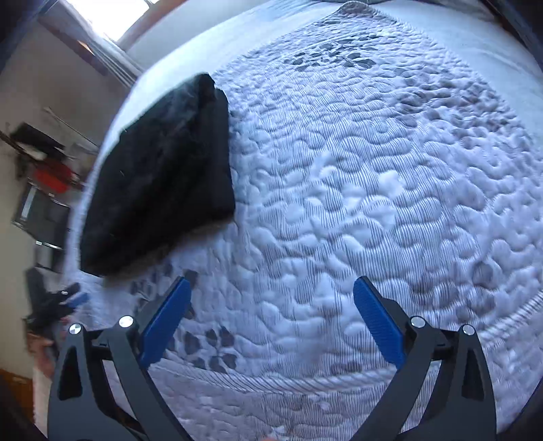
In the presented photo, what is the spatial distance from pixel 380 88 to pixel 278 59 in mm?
237

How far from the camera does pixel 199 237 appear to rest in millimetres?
226

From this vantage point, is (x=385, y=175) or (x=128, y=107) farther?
(x=128, y=107)

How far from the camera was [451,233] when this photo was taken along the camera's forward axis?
0.129 m

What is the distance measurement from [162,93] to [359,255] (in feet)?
2.566

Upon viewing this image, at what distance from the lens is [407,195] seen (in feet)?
0.511

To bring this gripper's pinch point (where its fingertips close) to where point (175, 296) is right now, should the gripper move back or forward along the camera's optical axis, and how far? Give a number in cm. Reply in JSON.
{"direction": "back", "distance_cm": 3.3}

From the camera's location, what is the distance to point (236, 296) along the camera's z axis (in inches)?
7.34

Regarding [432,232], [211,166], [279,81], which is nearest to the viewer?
[432,232]

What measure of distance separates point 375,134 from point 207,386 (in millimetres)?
322

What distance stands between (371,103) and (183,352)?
366mm

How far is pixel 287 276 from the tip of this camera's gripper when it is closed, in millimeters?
47

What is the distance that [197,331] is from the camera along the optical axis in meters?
0.191

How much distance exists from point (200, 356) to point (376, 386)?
0.173 m

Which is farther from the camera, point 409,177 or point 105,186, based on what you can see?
point 105,186

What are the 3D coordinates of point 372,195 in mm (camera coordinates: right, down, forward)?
(87, -25, 170)

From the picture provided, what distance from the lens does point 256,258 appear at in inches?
7.55

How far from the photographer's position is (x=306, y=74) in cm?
27.1

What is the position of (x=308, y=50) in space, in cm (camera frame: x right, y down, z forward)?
(6.9, -34.5, 30.3)

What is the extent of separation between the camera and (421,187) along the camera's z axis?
5.96 inches

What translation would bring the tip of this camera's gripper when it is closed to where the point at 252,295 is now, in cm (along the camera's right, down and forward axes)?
(-2.0, 2.7, 5.1)

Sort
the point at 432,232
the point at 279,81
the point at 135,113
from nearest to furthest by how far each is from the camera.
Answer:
the point at 432,232 < the point at 279,81 < the point at 135,113

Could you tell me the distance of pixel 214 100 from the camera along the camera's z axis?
0.734ft

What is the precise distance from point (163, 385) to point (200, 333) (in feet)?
0.384

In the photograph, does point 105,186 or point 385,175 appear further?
point 105,186

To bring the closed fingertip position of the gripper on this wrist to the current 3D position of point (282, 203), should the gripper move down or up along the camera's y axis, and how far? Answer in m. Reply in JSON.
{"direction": "up", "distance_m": 0.057}

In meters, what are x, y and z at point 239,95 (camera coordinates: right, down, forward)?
(-0.062, -0.231, 0.322)
